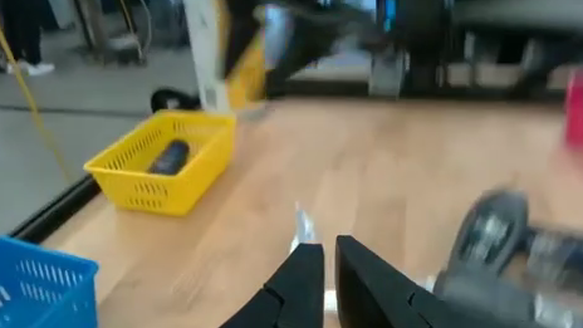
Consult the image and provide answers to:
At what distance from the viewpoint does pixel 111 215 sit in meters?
0.438

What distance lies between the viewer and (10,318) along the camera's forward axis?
31.7cm

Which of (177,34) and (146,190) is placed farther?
(177,34)

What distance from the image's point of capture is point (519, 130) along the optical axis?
0.545 metres

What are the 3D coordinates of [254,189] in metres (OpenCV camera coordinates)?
(-0.042, 0.029, 0.466)

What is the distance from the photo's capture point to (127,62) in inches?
159.79

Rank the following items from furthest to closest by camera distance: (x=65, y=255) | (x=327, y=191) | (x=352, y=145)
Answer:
(x=352, y=145) → (x=327, y=191) → (x=65, y=255)

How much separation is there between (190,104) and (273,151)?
22.2 cm

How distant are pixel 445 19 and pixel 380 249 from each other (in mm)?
416

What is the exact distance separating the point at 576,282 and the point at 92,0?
453.8 centimetres

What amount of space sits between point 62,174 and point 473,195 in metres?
2.202

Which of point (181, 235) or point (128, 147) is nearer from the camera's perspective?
point (181, 235)

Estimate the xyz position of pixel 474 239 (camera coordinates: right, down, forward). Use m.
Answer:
(0.144, 0.060, 0.319)

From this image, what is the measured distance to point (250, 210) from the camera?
0.428 m

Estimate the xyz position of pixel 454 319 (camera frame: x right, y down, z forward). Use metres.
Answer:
(0.025, 0.024, 0.062)

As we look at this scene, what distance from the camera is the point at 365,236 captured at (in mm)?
377

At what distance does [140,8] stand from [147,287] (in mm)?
4349

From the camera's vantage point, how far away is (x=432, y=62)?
0.649 metres

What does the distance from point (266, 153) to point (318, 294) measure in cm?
47.1

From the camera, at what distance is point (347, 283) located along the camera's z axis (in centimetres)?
8.8

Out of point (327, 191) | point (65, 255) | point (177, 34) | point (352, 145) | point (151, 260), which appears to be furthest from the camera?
point (177, 34)

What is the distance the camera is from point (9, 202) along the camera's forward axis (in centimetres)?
189.2

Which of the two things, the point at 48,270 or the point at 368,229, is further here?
the point at 368,229
